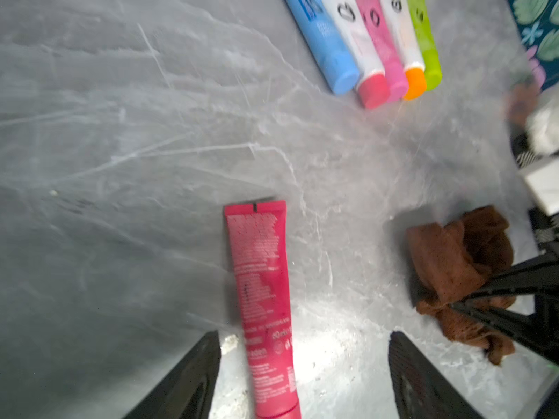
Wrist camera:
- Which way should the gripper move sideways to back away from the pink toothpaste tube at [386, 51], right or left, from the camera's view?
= left
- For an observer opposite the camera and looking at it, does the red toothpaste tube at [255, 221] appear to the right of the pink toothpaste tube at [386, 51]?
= yes
